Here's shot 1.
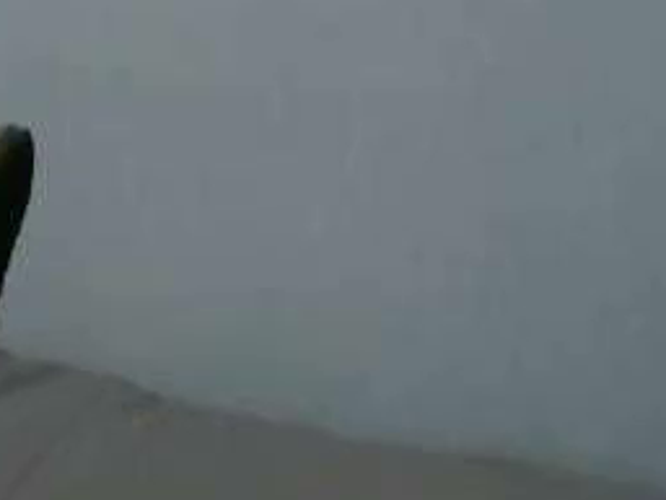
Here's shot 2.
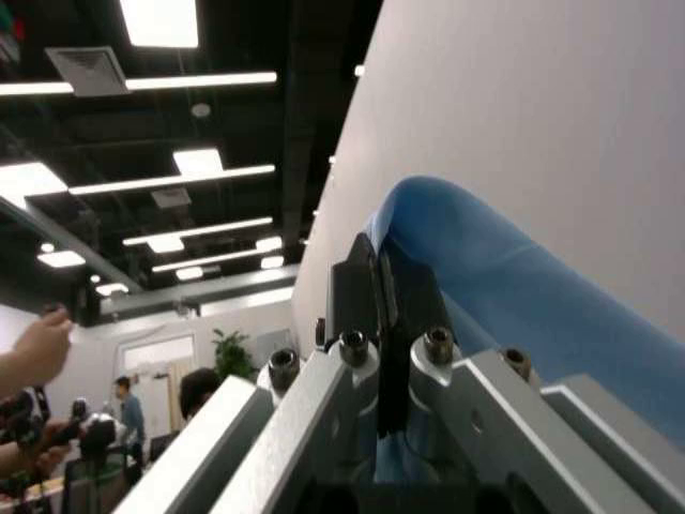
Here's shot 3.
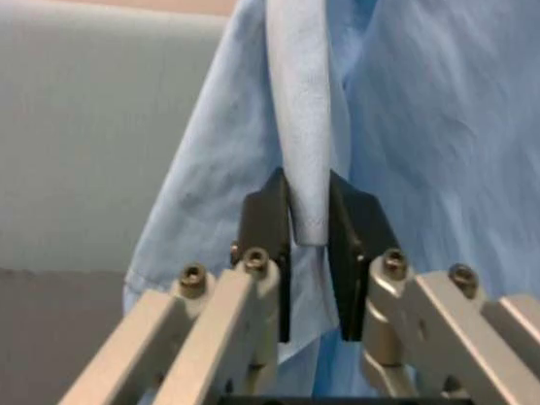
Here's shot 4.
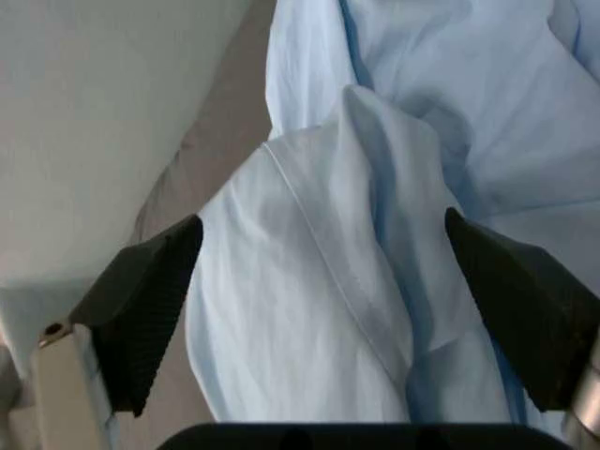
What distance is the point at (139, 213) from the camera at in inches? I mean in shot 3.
23.0
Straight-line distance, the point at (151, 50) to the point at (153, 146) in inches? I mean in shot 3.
4.9
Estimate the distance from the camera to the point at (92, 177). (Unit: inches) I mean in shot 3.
22.2
